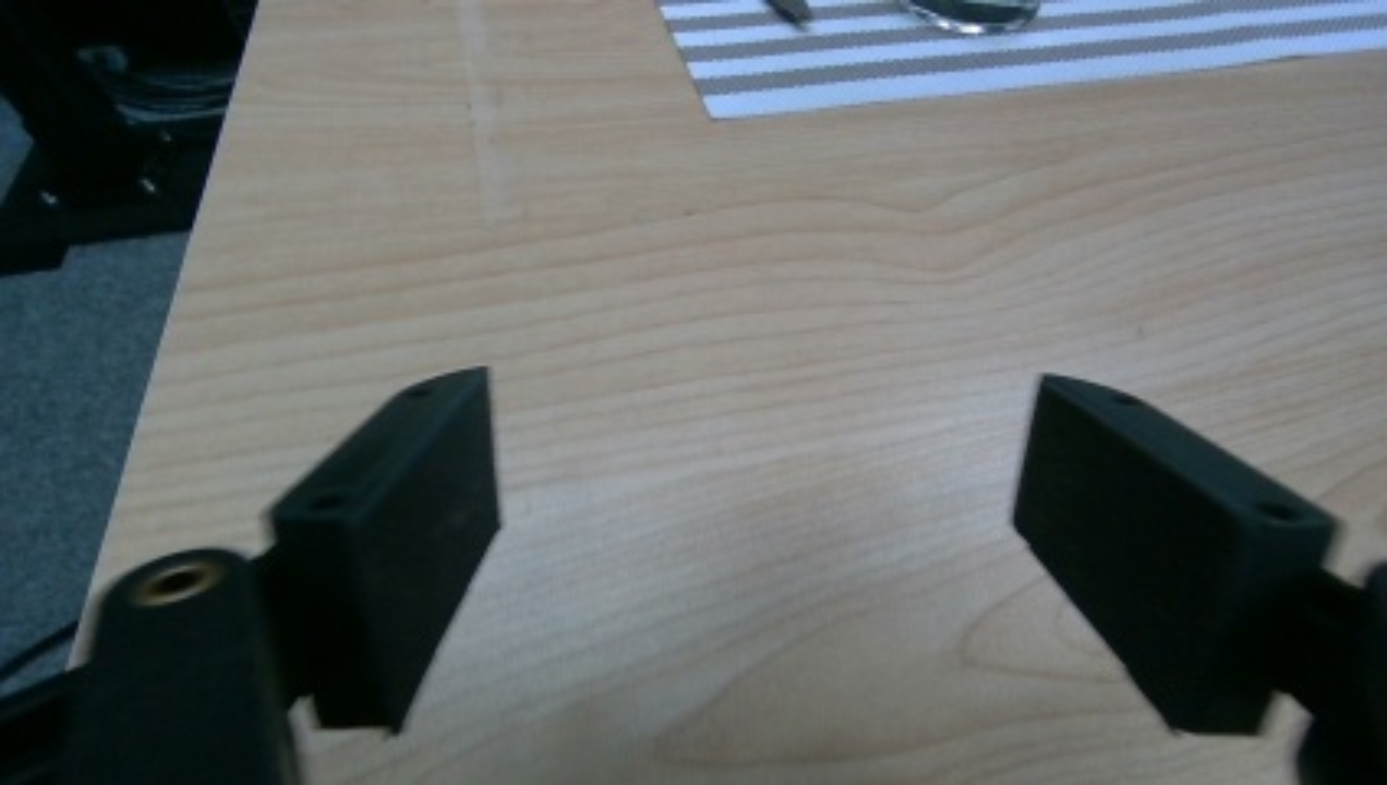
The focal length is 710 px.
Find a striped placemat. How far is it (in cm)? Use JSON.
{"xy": [868, 57], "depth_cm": 25.9}
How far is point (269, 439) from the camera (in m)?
0.154
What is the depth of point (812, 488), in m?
0.150
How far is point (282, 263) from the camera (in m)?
0.187
